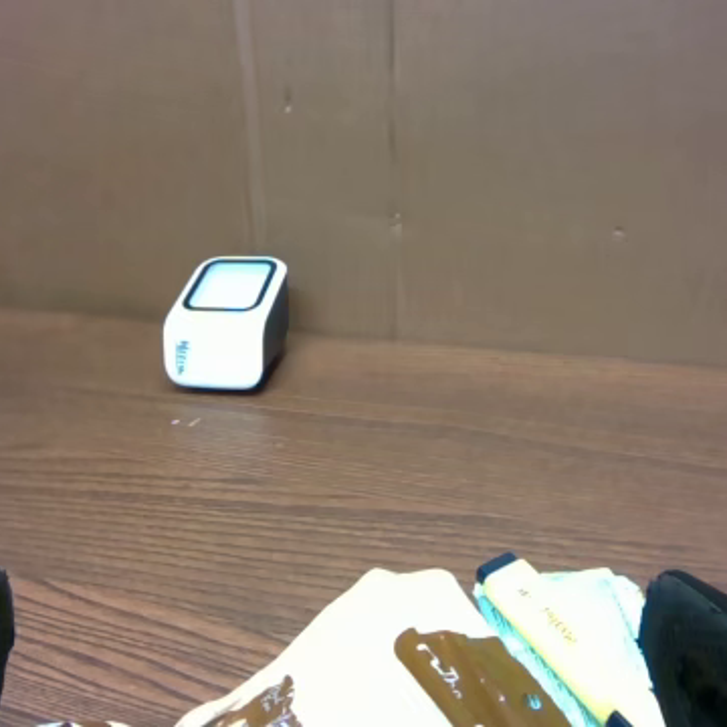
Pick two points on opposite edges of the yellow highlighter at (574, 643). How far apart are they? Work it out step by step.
Real span ≈ 2.4 cm
Edges: (550, 665), (592, 627)
Span in pixels = √((592 − 550)² + (665 − 627)²) = 57 px
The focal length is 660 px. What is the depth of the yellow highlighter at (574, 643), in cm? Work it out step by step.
Depth = focal length × real span / span in pixels = 660 × 2.4 / 57 = 27.8 cm
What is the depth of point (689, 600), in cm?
8.3
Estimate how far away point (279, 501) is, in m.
0.427
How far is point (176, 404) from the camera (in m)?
0.559
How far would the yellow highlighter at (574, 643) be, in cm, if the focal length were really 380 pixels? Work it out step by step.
Depth = focal length × real span / span in pixels = 380 × 2.4 / 57 = 16.0 cm
